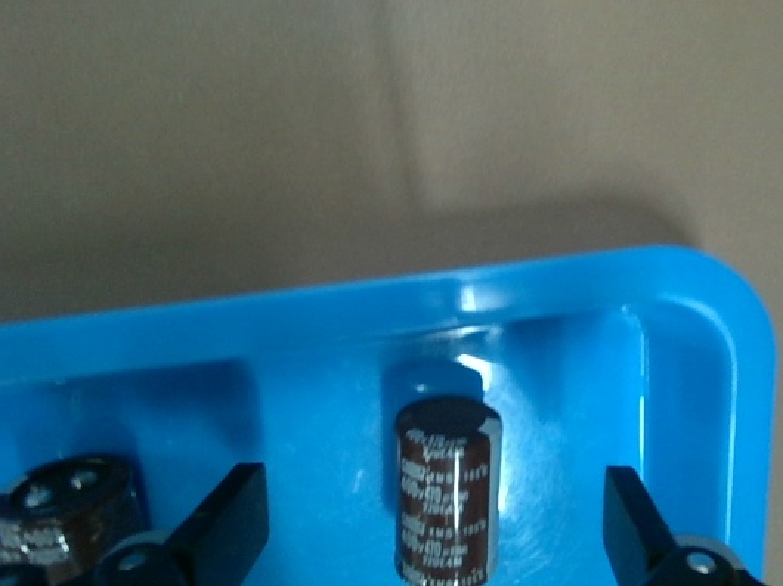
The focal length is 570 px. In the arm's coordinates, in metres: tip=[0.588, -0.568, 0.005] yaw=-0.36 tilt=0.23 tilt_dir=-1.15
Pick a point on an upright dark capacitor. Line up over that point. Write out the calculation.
Upright dark capacitor: pixel (449, 490)
Going straight down, the gripper lands at: (435, 497)
Gap right in the picture ≈ 0.003 m
Gap up in the picture ≈ 0.013 m
Picture right, in the arm's axes = (cos(yaw), sin(yaw)) = (cos(-0.36), sin(-0.36)) = (0.936, -0.352)
Picture up, in the arm's axes = (-sin(yaw), cos(yaw)) = (0.352, 0.936)
Move = gap right × picture right + gap up × picture up = 0.003 × (0.936, -0.352) + 0.013 × (0.352, 0.936) = (0.007, 0.011) m
New position = tip + move = (0.588, -0.568) + (0.007, 0.011) = (0.595, -0.557) m
Distance to move = √(0.007² + 0.011²) = 0.013 m
Lined up already (within 0.02 m)? 0.013 < 0.02, so yes
